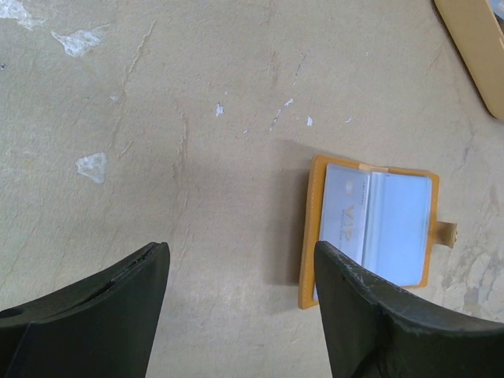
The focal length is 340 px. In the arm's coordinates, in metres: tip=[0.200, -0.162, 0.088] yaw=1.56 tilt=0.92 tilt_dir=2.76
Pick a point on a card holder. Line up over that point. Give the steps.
Card holder: pixel (306, 236)
Going straight down, the gripper lands at: (192, 231)
Gap right in the picture ≈ 0.069 m
Gap up in the picture ≈ -0.003 m
Picture right, in the arm's axes = (cos(yaw), sin(yaw)) = (cos(1.56), sin(1.56)) = (0.011, 1.000)
Picture up, in the arm's axes = (-sin(yaw), cos(yaw)) = (-1.000, 0.011)
Move = gap right × picture right + gap up × picture up = 0.069 × (0.011, 1.000) + (-0.003) × (-1.000, 0.011) = (0.004, 0.069) m
Target = tip + move = (0.200, -0.162) + (0.004, 0.069) = (0.204, -0.093) m
Distance to move = √(0.004² + 0.069²) = 0.069 m
Lined up to begin with (within 0.02 m)? 0.069 ≥ 0.02, so no
